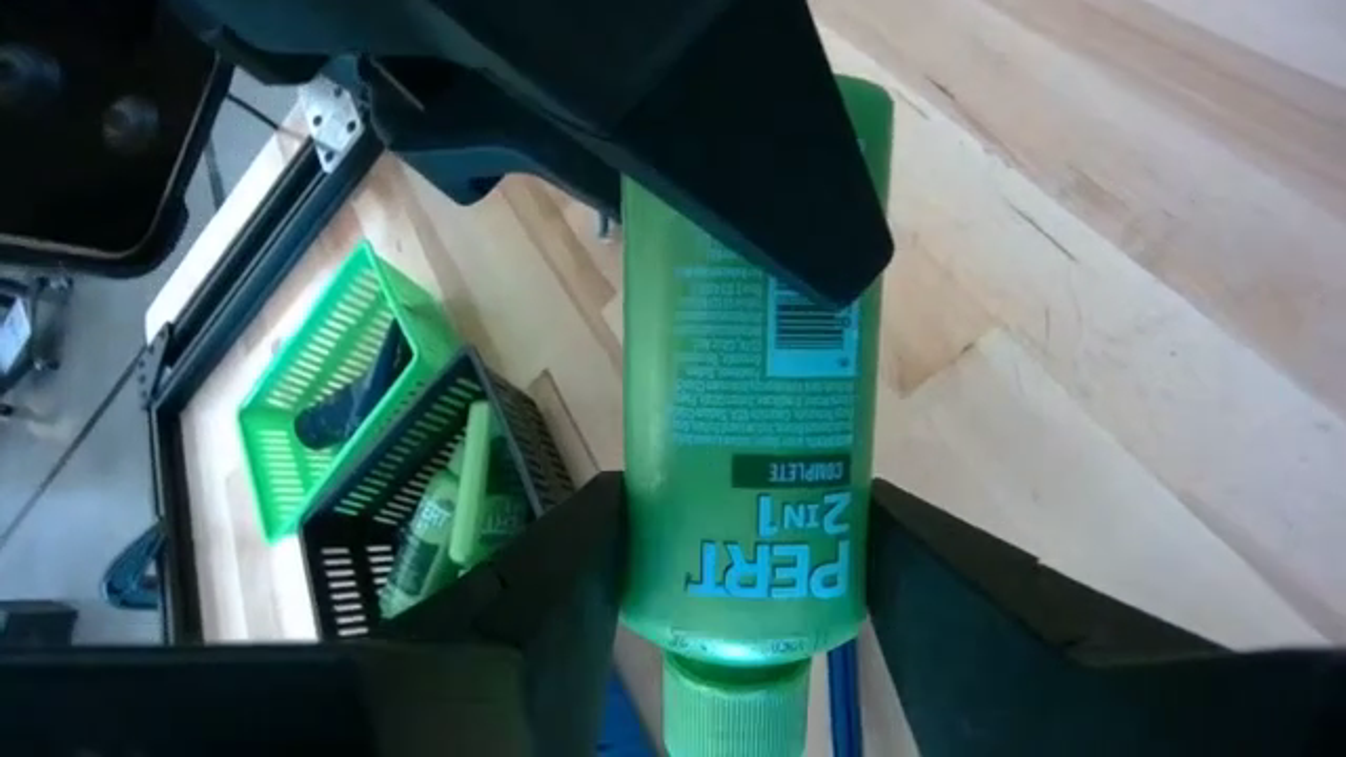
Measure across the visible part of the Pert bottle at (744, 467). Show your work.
Physical size ≈ 3.4 cm
Opposite edges: (627, 467), (869, 467)
Size in the image = 869 - 627 = 242 px
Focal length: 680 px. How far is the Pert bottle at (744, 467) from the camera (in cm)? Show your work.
Depth = focal length * physical size / size in the image = 680 * 3.4 / 242 = 9.6 cm
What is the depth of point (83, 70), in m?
0.09
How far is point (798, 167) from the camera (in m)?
0.08
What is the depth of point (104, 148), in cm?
10.0
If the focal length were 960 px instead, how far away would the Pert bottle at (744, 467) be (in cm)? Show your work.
Depth = focal length * physical size / size in the image = 960 * 3.4 / 242 = 13.5 cm
